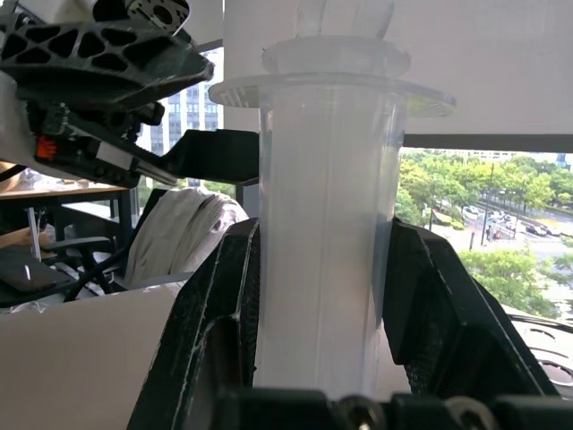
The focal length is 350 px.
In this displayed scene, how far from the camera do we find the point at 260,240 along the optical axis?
0.09m

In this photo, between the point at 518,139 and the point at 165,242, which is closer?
the point at 518,139

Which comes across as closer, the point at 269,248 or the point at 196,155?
the point at 269,248

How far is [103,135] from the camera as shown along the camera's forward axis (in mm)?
140

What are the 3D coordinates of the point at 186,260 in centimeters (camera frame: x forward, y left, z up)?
(105.1, 27.7, -12.8)

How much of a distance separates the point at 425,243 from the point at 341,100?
36mm

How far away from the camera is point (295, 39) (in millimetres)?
82

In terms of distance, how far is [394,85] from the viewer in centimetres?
7.7

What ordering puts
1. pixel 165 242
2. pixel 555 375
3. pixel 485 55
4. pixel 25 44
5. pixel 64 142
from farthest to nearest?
pixel 165 242 → pixel 485 55 → pixel 555 375 → pixel 64 142 → pixel 25 44

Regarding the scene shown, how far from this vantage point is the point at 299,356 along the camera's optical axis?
0.304 ft

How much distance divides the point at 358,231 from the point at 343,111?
0.03 meters

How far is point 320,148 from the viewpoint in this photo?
80mm

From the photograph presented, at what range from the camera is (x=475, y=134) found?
2.108ft

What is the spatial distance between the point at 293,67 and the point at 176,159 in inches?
4.39

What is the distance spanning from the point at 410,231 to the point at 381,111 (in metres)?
0.03

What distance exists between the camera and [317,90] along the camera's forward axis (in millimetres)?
78

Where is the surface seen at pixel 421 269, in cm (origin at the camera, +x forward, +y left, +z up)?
(7.2, -2.9, -1.1)

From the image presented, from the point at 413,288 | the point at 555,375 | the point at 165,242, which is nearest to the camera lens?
the point at 413,288

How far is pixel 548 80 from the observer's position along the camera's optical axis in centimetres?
55.0

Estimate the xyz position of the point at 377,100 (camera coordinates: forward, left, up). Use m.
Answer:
(0.078, -0.022, 0.026)

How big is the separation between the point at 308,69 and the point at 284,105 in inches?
0.40

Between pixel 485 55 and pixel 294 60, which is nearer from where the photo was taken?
pixel 294 60

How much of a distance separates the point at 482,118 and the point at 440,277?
66.9 cm
